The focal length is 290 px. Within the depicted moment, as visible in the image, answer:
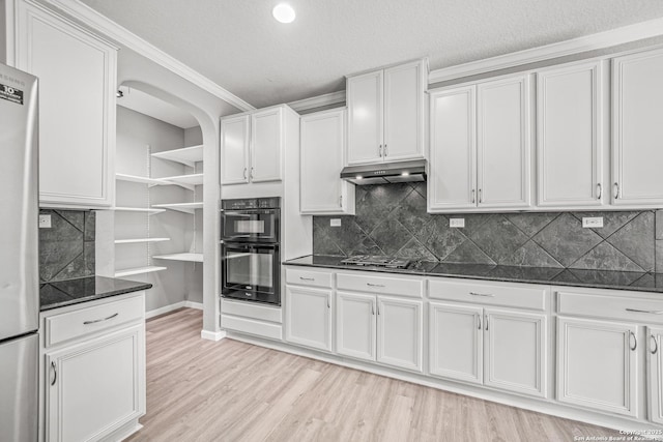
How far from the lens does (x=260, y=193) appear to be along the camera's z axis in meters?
3.00

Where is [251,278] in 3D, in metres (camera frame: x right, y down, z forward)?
(-0.84, 0.60, 2.99)

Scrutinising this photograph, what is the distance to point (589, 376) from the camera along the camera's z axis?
6.04 feet

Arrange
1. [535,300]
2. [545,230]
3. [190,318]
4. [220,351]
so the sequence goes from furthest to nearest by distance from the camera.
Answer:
[190,318]
[220,351]
[545,230]
[535,300]

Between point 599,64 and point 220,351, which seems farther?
point 220,351

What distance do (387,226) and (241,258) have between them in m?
1.57

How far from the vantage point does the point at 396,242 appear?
2967 millimetres

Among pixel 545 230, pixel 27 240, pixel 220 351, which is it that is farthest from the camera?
pixel 220 351

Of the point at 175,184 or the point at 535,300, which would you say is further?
the point at 175,184

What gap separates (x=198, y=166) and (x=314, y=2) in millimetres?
3177

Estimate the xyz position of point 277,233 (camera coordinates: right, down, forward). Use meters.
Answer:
(-0.54, 0.12, 2.87)

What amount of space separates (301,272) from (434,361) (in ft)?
4.44

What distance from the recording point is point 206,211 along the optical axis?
3234 millimetres

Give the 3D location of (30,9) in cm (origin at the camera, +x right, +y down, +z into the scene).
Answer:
(-163, -114, 155)

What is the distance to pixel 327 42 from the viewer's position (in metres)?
2.34

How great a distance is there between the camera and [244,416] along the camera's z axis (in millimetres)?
1951

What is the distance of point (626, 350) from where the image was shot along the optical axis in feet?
5.76

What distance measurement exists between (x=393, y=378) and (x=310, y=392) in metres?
0.71

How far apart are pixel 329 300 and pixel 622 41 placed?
3112 mm

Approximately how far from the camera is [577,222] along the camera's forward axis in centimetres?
236

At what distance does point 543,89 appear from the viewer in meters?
2.20

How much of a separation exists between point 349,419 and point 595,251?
2.31 meters
